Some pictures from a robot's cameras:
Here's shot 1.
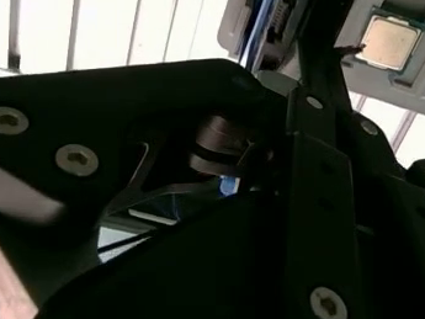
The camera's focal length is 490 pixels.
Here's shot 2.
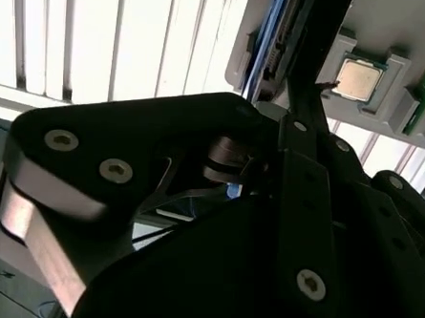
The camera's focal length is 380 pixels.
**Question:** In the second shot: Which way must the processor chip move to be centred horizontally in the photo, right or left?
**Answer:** left

